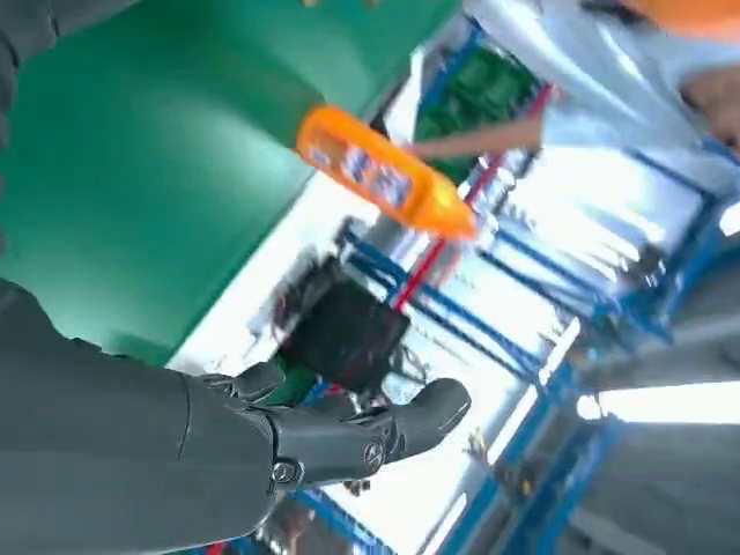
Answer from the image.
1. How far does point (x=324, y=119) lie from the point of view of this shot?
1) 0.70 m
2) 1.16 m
1)
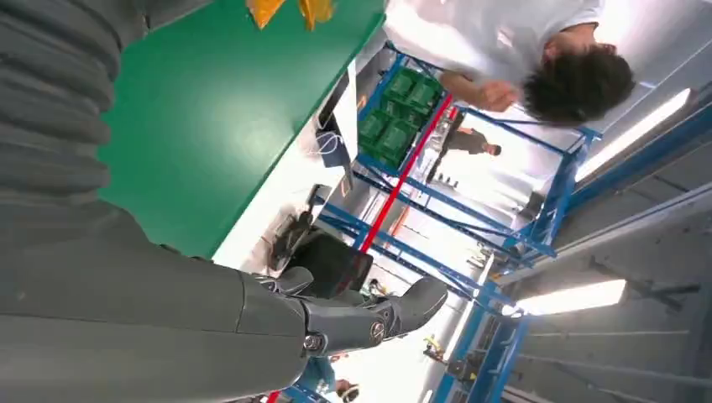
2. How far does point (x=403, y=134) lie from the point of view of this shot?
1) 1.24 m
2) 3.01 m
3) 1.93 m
2)
